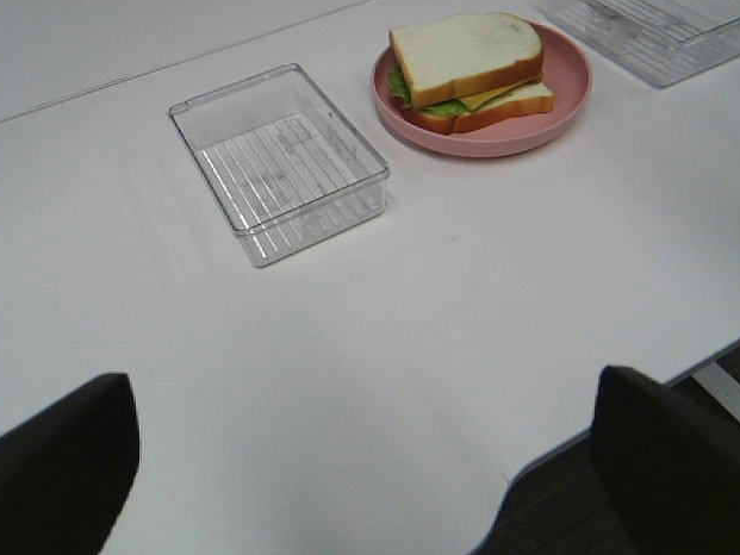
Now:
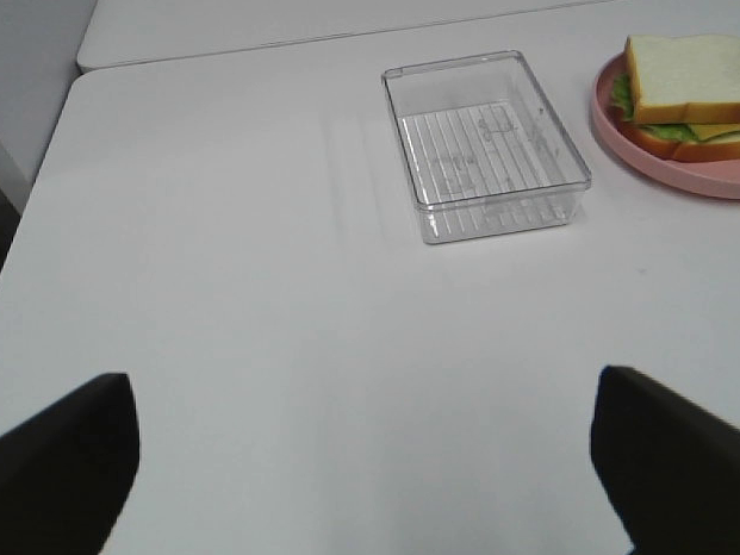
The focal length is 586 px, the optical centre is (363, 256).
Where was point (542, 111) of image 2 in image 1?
[332, 115]
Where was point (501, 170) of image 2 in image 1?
[310, 179]
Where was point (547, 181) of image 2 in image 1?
[354, 178]
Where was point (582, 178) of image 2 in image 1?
[380, 168]
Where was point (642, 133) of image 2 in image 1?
[424, 115]
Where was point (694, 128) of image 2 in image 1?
[463, 100]
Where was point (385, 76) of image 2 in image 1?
[171, 113]
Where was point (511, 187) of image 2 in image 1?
[323, 192]
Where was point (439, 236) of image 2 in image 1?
[267, 257]
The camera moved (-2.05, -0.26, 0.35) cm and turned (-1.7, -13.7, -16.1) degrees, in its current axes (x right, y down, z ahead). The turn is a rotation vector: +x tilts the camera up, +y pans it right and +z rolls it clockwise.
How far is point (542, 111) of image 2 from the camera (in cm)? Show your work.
In image 1: (332, 115)
Lens distortion: small
Without the rotation = (332, 115) rotated by (1.7, 13.7, 16.1) degrees = (517, 110)
Parallax in x = 517 - 542 = -25 px
Pixels from centre = 517 - 363 = 154 px
Depth = (focal length * move right - pixels from centre * move ahead) / parallax = (586 * (-2.05) - 154 * 0.35) / (-25) = (-1201.3 - 53.9) / (-25) = -1255.2 / (-25) = 50.2 cm
